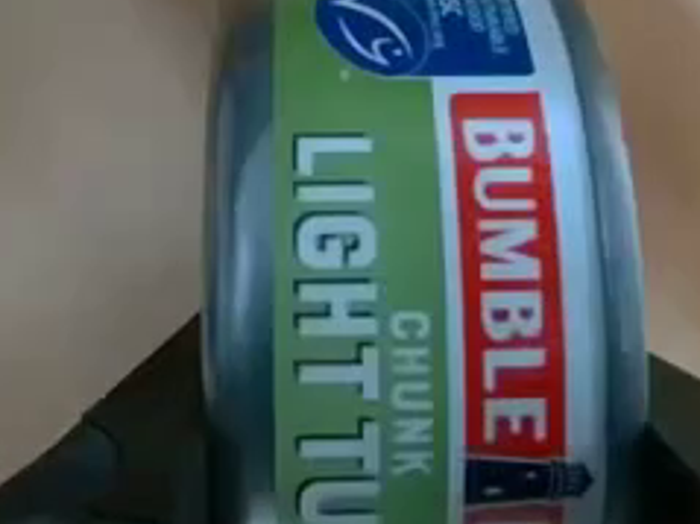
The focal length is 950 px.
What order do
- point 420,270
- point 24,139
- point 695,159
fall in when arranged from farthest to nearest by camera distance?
1. point 695,159
2. point 24,139
3. point 420,270

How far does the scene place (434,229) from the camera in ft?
0.245

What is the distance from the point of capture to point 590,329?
76 mm

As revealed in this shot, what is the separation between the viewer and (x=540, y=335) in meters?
0.075

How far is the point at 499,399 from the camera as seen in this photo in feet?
0.243

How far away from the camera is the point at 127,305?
163mm

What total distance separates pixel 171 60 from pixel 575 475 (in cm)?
11.5

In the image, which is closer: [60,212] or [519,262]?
[519,262]

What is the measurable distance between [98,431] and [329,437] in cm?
1.8

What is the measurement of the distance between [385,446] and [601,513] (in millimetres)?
19

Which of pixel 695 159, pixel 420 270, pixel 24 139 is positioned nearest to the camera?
pixel 420 270

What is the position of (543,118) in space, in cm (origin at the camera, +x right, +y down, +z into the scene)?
(1.6, -1.2, 7.9)

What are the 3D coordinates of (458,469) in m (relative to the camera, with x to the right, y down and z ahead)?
(0.008, 0.016, 0.074)

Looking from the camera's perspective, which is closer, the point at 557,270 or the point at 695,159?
the point at 557,270

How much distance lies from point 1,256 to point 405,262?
0.348 ft

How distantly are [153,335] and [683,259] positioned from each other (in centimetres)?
9.8

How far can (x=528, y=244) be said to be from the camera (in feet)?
0.248

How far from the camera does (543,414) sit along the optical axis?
0.246 feet

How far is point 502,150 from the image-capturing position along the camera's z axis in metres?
0.077

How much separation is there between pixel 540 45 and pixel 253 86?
0.083ft

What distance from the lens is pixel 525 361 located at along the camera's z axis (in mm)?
75

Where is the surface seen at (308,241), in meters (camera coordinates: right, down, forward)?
(-0.003, -0.002, 0.075)
